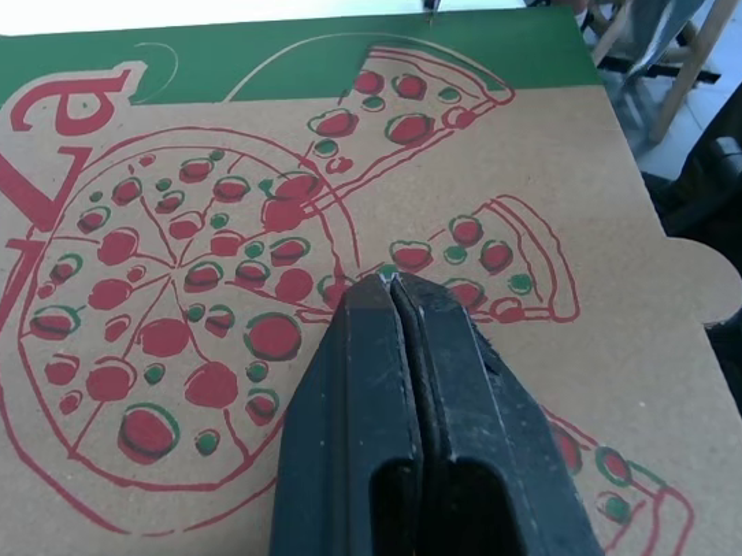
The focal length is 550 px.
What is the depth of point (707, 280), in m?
0.097
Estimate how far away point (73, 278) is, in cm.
11.4
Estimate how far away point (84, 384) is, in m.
0.098
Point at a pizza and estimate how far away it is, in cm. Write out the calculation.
Position in the image: (497, 256)
Endpoints: (382, 262), (564, 258)
Span in the image = sqrt((564 - 382)^2 + (262 - 258)^2) = 182 px
Actual span: about 3.5 cm
Depth = focal length * actual span / span in the image = 550 * 3.5 / 182 = 10.6 cm
